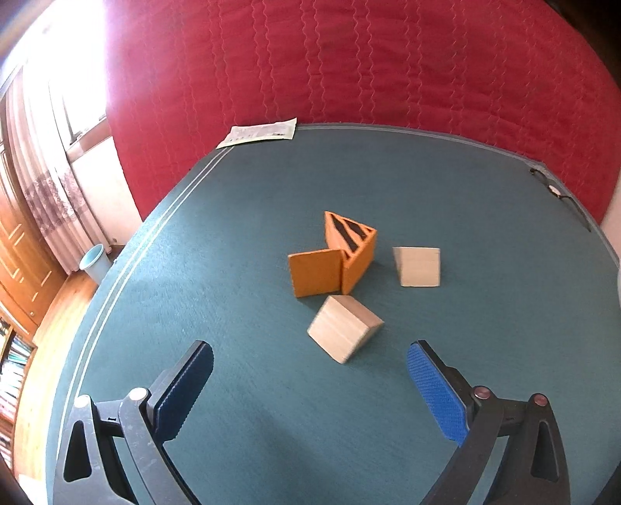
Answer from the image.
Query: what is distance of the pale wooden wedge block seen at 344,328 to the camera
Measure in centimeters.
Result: 12.7 cm
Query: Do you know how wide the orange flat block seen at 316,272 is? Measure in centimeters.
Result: 3.0 cm
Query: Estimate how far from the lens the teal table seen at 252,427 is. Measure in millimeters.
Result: 106 mm
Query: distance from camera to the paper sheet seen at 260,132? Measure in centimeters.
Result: 38.3 cm
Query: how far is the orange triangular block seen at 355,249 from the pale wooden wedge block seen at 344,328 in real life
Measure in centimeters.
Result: 4.8 cm
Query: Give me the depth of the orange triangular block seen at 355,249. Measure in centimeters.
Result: 14.4 cm
